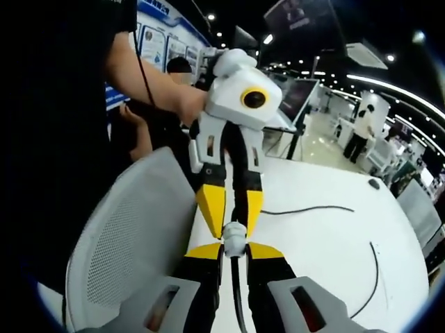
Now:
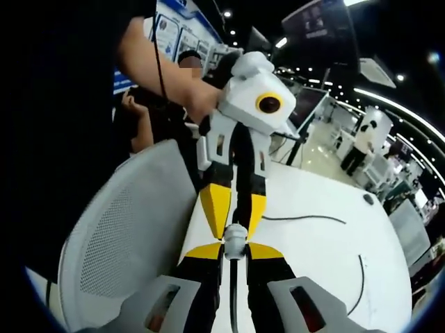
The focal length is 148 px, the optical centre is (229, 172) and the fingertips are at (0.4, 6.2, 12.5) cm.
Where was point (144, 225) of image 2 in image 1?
[147, 232]
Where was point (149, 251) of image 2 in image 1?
[155, 258]
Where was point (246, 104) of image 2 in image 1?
[231, 102]
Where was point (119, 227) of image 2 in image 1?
[123, 236]
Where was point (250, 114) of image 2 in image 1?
[237, 112]
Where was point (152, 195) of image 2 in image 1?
[153, 203]
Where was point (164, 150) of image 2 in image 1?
[159, 157]
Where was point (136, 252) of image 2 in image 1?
[141, 260]
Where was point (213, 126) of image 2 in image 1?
[202, 128]
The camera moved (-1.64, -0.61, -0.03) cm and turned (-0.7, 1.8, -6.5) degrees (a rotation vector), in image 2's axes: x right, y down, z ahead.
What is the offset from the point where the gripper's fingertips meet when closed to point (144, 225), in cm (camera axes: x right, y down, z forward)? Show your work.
In image 1: (147, 232)
Lens distortion: too large to triangulate
Estimated depth ≈ 23.4 cm
Right of the camera ≈ -16.1 cm
Down from the camera ≈ 9.9 cm
Offset = (right, down, depth) − fingertips = (-16.1, 9.9, 23.4) − (0.4, 6.2, 12.5) = (-16.5, 3.7, 10.9) cm
Between the fingers? no
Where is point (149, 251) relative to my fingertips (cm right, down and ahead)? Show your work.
In image 1: (155, 258)
Lens distortion: too large to triangulate
Estimated depth ≈ 23.0 cm
Right of the camera ≈ -15.6 cm
Down from the camera ≈ 15.5 cm
Offset = (right, down, depth) − fingertips = (-15.6, 15.5, 23.0) − (0.4, 6.2, 12.5) = (-16.0, 9.3, 10.5) cm
Between the fingers? no
